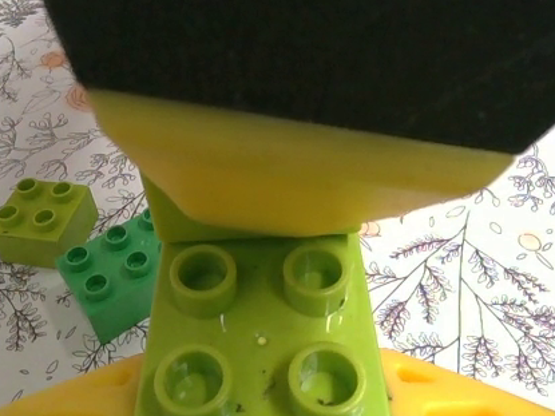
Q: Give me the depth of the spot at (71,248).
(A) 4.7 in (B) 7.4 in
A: (B)
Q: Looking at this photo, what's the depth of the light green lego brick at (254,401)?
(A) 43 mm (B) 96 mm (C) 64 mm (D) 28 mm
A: (C)
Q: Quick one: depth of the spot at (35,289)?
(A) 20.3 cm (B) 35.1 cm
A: (A)
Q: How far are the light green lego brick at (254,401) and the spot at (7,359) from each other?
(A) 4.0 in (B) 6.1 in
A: (B)
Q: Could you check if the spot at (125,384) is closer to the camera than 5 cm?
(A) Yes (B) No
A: (B)
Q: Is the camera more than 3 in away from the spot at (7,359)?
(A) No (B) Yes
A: (B)
